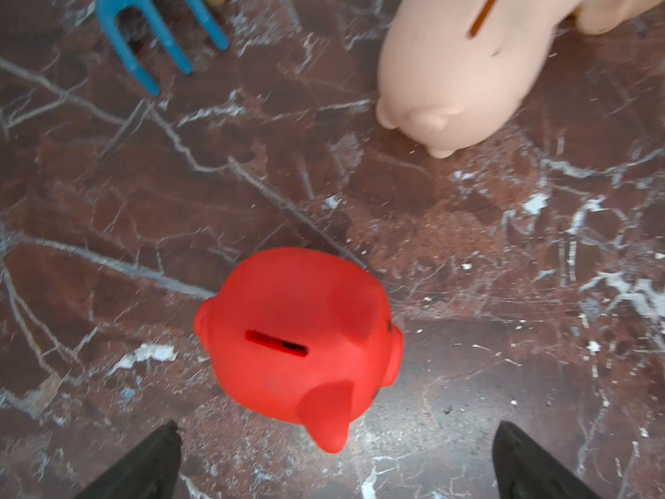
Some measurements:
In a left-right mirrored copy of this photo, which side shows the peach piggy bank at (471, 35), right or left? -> left
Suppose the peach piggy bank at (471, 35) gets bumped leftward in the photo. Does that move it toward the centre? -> yes
